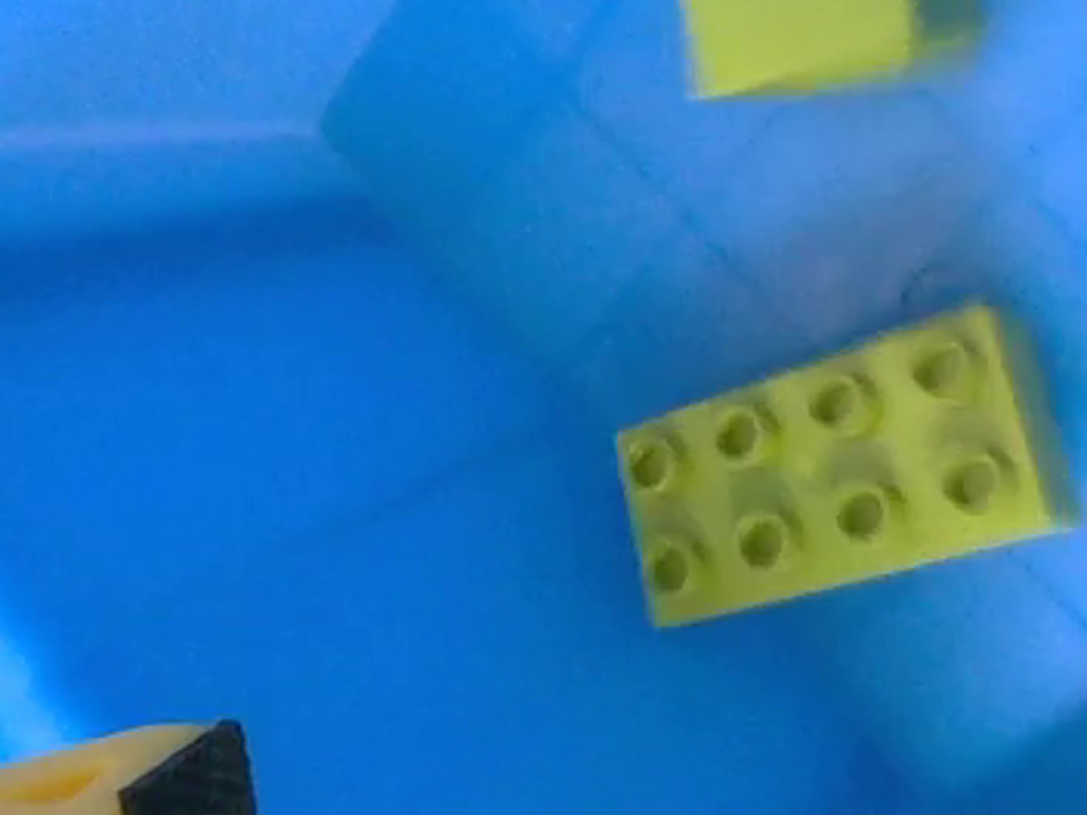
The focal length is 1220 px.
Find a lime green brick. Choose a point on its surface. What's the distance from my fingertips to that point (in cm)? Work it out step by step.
Where the fingertips would meet: pixel (728, 789), depth ≈ 9.4 cm
Lime green brick: pixel (897, 455), depth ≈ 16.9 cm
Forward = object depth − fingertip depth = 16.9 − 9.4 = 7.5 cm
Right of the fingertips ≈ 2.4 cm
Down from the fingertips ≈ -2.0 cm
Straight-line distance = √(forward² + right² + down²) = √(7.5² + 2.4² + (-2.0)²) = 8.1 cm
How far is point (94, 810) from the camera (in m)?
0.074
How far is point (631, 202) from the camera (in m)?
0.207
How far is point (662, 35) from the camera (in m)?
0.199
